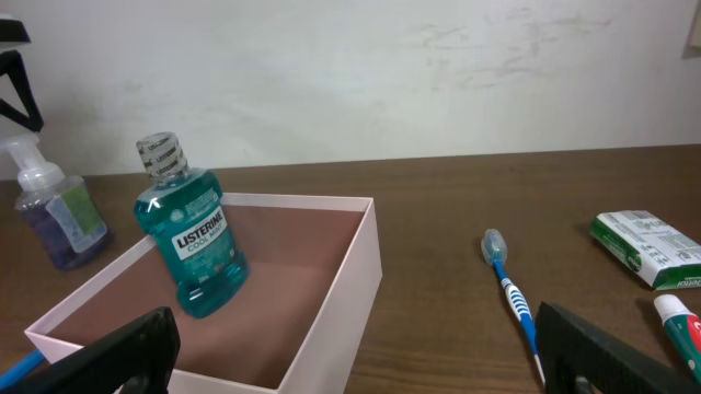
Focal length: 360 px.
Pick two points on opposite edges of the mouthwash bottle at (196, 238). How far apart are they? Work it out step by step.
Physical size ≈ 17.2 cm
Endpoints: (145, 138), (228, 299)
Size in pixels = √((228 − 145)² + (299 − 138)²) = 181 px
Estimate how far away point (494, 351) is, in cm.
27.4
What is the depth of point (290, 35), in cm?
56.0
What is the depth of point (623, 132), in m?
0.54
